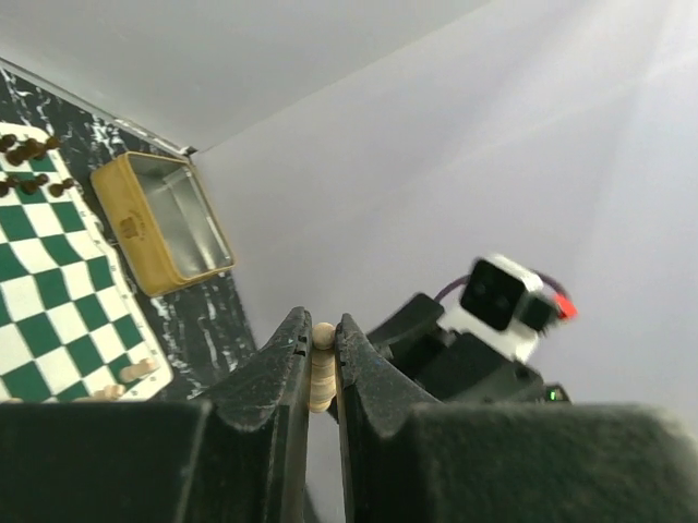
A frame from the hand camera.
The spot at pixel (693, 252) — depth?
~70.7 centimetres
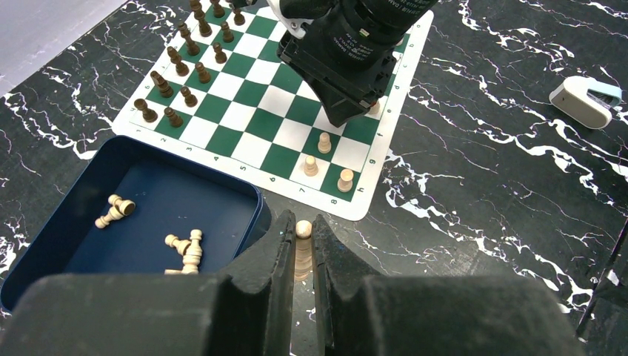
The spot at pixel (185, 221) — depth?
~34.9 centimetres
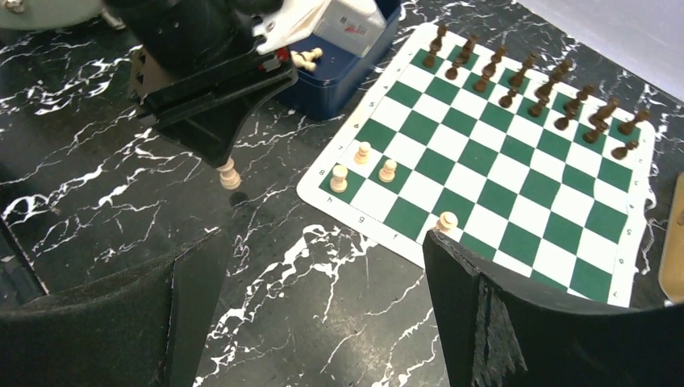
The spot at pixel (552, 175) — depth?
~39.1 centimetres
